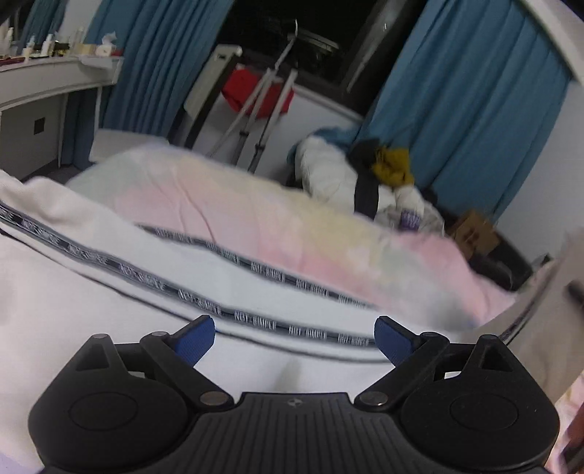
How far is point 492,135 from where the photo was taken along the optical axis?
1.45 metres

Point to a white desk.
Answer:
(47,80)

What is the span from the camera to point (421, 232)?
4.077 feet

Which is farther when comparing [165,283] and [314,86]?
[314,86]

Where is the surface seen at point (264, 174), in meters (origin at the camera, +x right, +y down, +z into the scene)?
(-0.199, -0.504, 1.644)

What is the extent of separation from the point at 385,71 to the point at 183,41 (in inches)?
50.09

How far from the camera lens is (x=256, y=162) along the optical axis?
1329 mm

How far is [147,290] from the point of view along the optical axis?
20.6cm

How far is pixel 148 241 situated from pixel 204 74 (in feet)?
4.00

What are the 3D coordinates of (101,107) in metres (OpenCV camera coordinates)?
(-1.218, -0.927, 1.188)

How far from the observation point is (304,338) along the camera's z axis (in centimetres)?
26.9

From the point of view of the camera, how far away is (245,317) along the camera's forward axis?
25.6cm

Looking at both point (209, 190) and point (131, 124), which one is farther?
point (131, 124)

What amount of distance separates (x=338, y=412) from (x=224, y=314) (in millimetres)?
203

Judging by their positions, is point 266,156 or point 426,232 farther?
point 266,156

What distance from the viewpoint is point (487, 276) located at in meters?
1.18

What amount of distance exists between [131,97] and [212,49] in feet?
1.88

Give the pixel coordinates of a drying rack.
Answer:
(263, 95)

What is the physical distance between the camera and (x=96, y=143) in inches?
34.95
